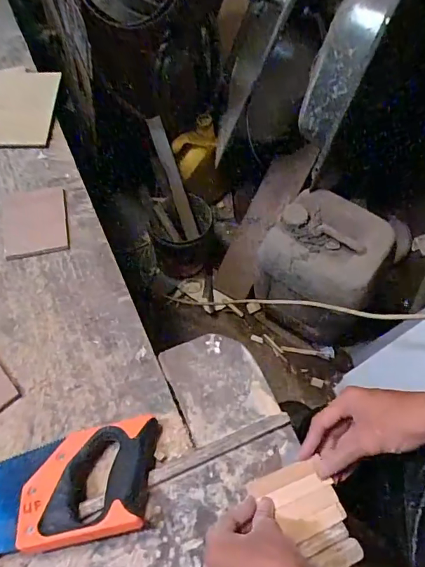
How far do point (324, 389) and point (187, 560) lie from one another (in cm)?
87.8

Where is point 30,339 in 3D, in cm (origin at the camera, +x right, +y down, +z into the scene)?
(-23.4, 7.2, 56.4)

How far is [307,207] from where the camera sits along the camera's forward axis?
43.20 inches

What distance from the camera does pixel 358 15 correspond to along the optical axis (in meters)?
0.889

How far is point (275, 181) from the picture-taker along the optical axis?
1.397 m

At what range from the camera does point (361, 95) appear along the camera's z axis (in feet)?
3.347

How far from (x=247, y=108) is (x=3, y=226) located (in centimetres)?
90.6

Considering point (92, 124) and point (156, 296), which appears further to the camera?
point (156, 296)

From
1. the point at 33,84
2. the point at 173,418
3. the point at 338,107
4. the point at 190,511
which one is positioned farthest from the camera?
the point at 338,107

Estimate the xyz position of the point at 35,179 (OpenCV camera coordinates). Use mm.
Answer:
(-274, -159, 689)

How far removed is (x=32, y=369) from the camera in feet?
1.786

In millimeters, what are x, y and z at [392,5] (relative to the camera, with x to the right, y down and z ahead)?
(320, -493, 817)

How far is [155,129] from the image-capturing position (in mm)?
1264

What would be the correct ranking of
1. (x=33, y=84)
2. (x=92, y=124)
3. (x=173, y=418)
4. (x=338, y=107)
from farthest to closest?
(x=92, y=124) > (x=338, y=107) > (x=33, y=84) > (x=173, y=418)

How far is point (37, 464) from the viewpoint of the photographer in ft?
1.591

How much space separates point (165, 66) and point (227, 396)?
1035 mm

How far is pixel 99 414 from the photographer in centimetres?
52.0

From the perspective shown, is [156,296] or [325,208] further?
[156,296]

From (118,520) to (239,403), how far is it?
7.26 inches

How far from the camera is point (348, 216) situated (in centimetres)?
108.3

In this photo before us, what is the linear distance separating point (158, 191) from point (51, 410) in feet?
2.798

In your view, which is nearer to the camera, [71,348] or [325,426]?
[325,426]

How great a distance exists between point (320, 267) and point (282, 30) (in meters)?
0.590
